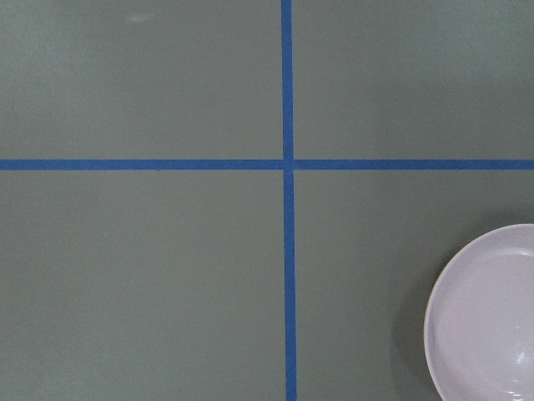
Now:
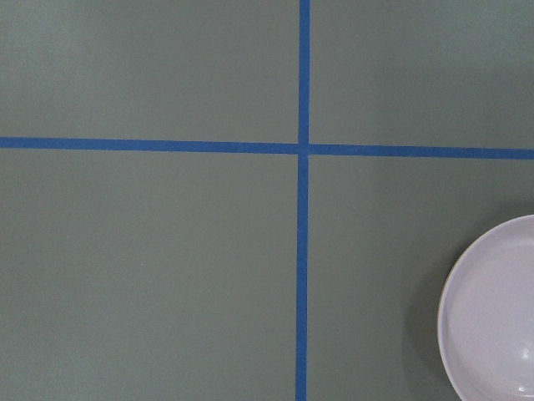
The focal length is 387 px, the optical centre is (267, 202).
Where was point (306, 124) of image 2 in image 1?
[291, 140]
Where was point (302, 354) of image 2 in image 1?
[292, 367]
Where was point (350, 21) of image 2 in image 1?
[332, 37]
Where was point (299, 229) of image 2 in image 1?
[286, 243]
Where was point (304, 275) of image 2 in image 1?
[292, 288]
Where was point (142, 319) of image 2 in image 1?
[133, 336]
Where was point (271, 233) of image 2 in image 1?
[259, 248]
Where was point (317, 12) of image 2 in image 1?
[299, 30]
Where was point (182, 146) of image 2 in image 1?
[169, 164]
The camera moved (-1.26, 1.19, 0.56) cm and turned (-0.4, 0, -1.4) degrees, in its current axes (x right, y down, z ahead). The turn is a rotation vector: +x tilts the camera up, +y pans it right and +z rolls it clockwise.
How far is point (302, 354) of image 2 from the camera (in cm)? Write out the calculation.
Same point in image 1: (292, 367)
Lens distortion: small
Corrected for the turn = (292, 367) rotated by (0.4, 0, 1.4) degrees = (288, 364)
Parallax in x = 288 - 302 = -14 px
Pixels from centre = 288 - 267 = 21 px
Depth = (focal length * move right - pixels from centre * move ahead) / parallax = (387 * (-1.26) - 21 * 0.56) / (-14) = (-487.62 - 11.76) / (-14) = -499.38 / (-14) = 35.7 cm
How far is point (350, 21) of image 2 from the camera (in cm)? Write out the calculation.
Same point in image 1: (332, 37)
Lens distortion: small
Corrected for the turn = (332, 37) rotated by (0.4, 0, 1.4) degrees = (336, 35)
Parallax in x = 336 - 350 = -14 px
Pixels from centre = 336 - 267 = 69 px
Depth = (focal length * move right - pixels from centre * move ahead) / parallax = (387 * (-1.26) - 69 * 0.56) / (-14) = (-487.62 - 38.64) / (-14) = -526.26 / (-14) = 37.6 cm
